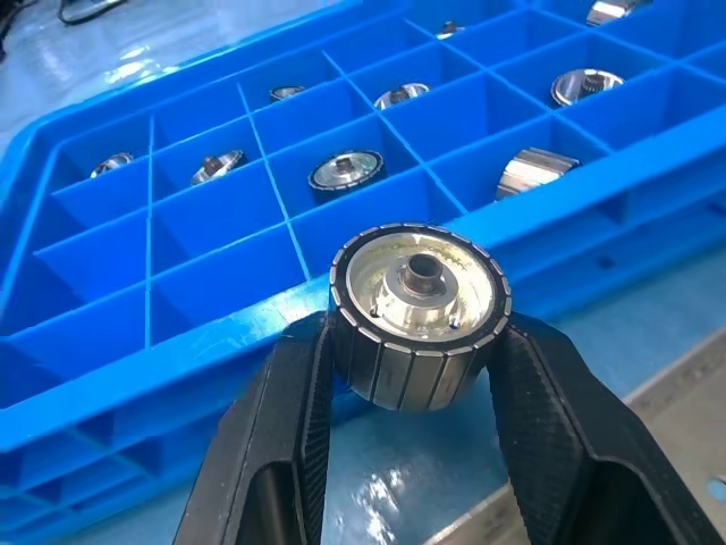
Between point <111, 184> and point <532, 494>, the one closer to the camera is point <532, 494>.
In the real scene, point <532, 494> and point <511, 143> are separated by 119 mm, point to point.
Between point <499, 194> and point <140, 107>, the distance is 197 mm.
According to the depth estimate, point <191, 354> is 103 mm from the camera.
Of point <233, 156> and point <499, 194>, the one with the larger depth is point <233, 156>.
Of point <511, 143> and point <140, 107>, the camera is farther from point <140, 107>.
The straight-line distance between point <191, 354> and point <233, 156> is 132 mm.
